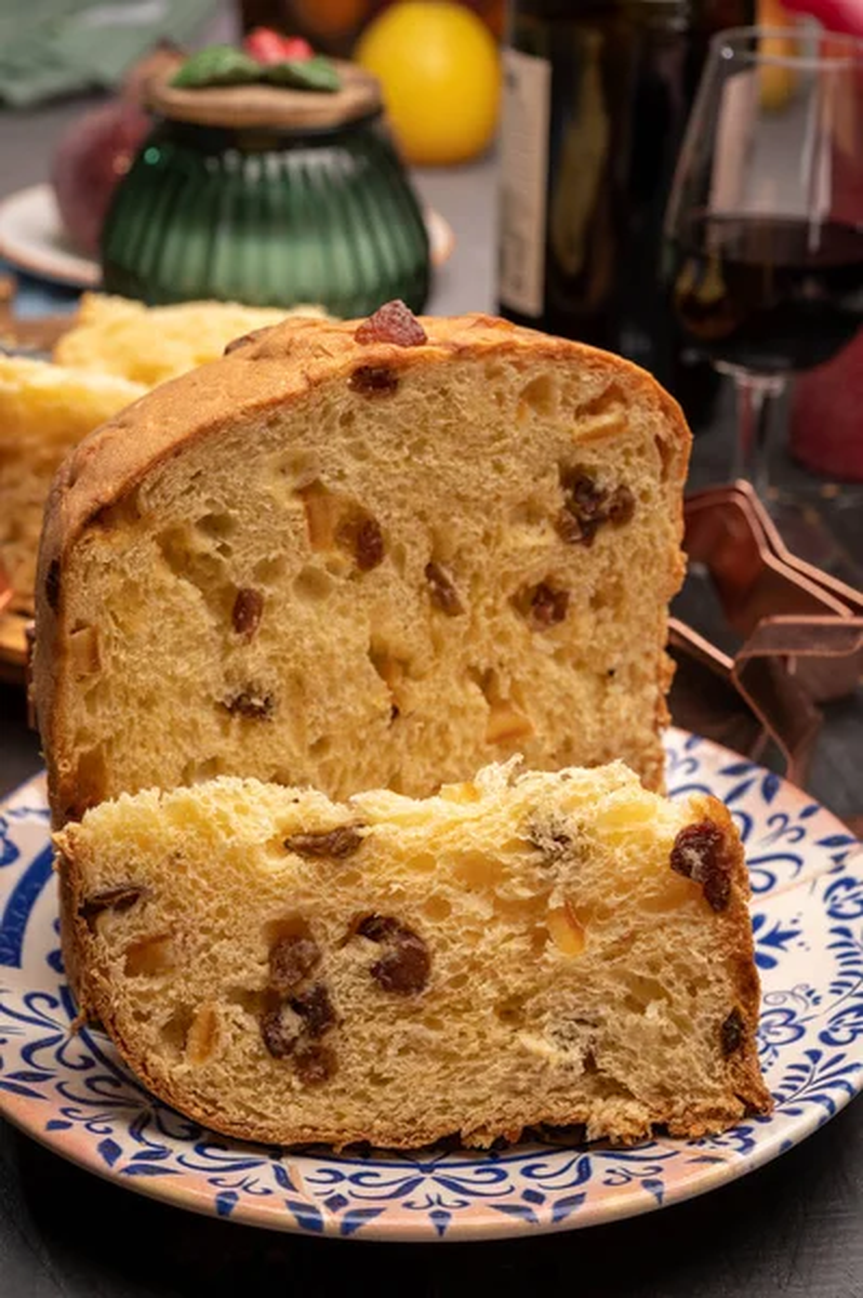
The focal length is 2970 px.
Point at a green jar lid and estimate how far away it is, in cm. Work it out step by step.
Position in the image: (264, 102)
Opposite edges: (145, 102), (379, 102)
Apparent size = 379 - 145 = 234 px
Physical size ≈ 7.7 cm
Distance = focal length · physical size / apparent size = 2970 · 7.7 / 234 = 97.7 cm
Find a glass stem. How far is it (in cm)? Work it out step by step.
Position in the image: (755, 427)
Opposite edges: (755, 489), (758, 375)
Apparent size = √((758 - 755)² + (489 - 375)²) = 114 px
Physical size ≈ 3.7 cm
Distance = focal length · physical size / apparent size = 2970 · 3.7 / 114 = 96.4 cm
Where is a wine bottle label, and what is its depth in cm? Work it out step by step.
Position in the image: (524, 180)
Opposite edges: (522, 312), (526, 55)
Apparent size = √((526 - 522)² + (312 - 55)²) = 257 px
Physical size ≈ 8.6 cm
Distance = focal length · physical size / apparent size = 2970 · 8.6 / 257 = 99.4 cm
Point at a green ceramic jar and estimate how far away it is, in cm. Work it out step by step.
Position in the image: (267, 204)
Opposite edges: (115, 200), (418, 208)
Apparent size = √((418 - 115)² + (208 - 200)²) = 303 px
Physical size ≈ 10.2 cm
Distance = focal length · physical size / apparent size = 2970 · 10.2 / 303 = 100.0 cm
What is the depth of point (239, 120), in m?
0.981
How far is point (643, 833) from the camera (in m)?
0.654
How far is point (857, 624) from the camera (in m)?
0.800
